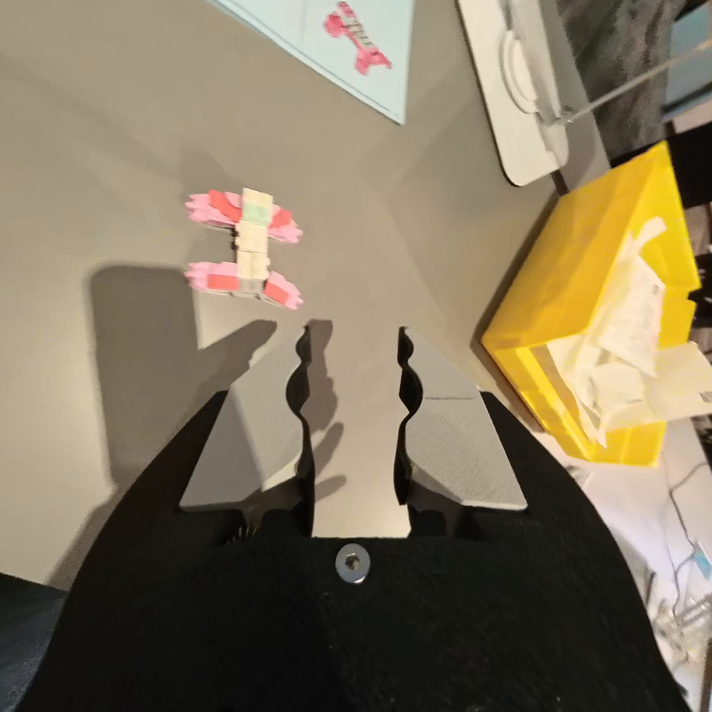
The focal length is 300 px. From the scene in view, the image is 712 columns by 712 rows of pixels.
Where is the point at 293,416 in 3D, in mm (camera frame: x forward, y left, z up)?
(84, 18, -17)

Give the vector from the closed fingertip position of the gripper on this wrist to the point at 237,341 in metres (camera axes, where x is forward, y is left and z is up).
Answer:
(0.040, 0.076, -0.004)

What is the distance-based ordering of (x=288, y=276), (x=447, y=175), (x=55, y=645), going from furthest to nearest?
1. (x=447, y=175)
2. (x=288, y=276)
3. (x=55, y=645)

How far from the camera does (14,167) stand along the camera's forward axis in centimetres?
14.0

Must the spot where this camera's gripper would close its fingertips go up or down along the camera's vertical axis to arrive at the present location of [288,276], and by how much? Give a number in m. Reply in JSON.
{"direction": "up", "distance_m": 0.042}

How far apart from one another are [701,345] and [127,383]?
178.70 inches

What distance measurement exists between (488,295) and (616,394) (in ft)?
0.588

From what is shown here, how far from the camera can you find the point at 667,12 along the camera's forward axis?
283.1 cm

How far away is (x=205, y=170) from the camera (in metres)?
0.182

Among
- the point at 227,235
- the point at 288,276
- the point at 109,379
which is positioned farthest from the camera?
the point at 288,276

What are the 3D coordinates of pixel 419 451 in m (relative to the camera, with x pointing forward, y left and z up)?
(0.074, -0.016, -0.024)

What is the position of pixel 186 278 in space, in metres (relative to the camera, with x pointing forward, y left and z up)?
(0.177, 0.101, 0.046)

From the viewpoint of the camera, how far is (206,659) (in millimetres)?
40

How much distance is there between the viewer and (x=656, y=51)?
2674 mm

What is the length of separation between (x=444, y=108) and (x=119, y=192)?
0.953 ft

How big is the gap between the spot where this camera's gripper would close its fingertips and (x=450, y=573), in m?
0.116

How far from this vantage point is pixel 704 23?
2.666m

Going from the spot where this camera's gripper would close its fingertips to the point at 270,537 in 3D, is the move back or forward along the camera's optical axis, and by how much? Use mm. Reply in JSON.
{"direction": "back", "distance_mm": 96}

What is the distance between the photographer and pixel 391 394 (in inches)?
10.23

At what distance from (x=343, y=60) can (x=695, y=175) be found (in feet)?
9.221

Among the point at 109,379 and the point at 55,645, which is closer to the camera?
the point at 55,645

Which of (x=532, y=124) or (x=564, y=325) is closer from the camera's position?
(x=564, y=325)

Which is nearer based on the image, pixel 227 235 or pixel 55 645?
pixel 55 645

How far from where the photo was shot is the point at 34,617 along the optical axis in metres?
0.212

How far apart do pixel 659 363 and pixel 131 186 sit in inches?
20.13

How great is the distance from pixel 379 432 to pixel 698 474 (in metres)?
1.130

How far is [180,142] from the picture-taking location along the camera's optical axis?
17.5cm
